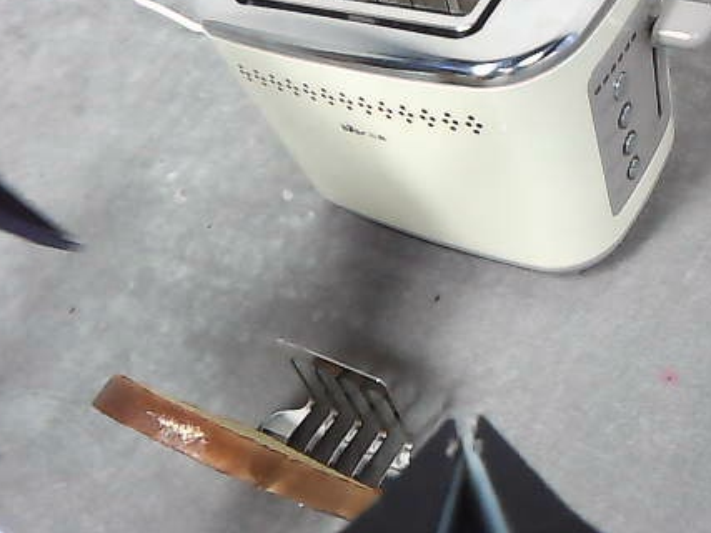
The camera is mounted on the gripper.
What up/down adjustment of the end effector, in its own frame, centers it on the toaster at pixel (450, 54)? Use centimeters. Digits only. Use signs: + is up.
5.0
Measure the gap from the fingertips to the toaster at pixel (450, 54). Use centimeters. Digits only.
25.3
